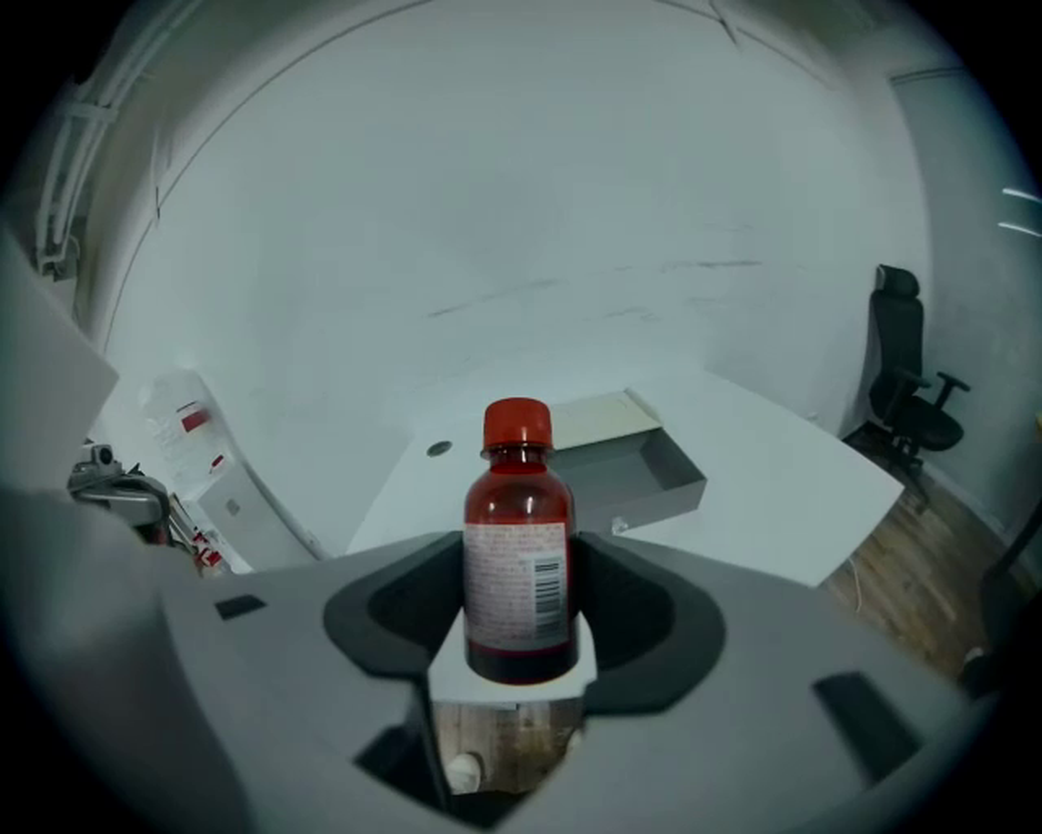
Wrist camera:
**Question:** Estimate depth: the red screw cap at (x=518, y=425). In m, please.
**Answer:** 0.095

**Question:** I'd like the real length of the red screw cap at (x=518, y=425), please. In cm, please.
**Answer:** 2.6

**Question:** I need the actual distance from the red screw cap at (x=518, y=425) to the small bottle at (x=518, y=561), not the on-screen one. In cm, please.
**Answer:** 4.9

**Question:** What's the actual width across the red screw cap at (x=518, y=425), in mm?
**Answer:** 18

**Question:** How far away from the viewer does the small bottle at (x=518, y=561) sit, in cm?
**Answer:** 7.3

